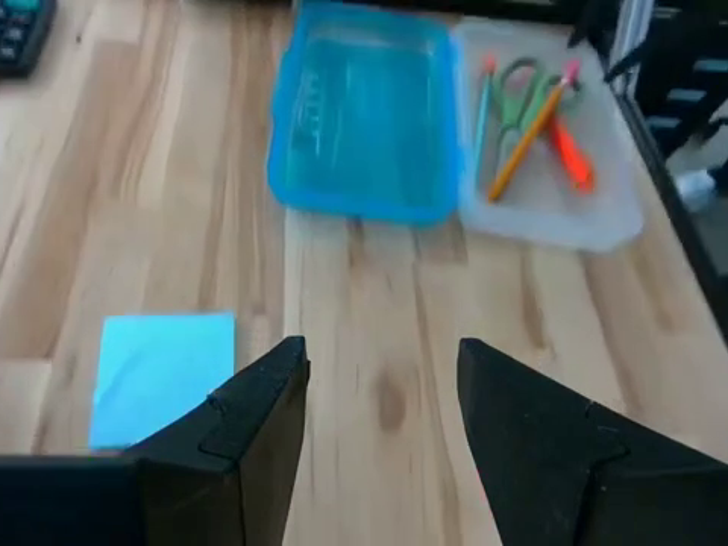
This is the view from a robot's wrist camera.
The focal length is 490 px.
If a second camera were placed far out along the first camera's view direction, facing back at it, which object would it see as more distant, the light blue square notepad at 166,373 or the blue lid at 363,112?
the light blue square notepad
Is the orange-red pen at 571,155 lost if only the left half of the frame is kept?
yes
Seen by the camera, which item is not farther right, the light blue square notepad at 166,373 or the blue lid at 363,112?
the light blue square notepad
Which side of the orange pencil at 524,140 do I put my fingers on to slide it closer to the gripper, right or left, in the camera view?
right
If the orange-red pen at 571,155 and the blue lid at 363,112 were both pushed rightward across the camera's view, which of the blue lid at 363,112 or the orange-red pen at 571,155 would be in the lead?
the orange-red pen
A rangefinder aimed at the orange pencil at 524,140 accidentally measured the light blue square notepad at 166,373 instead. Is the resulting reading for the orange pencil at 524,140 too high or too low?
too low
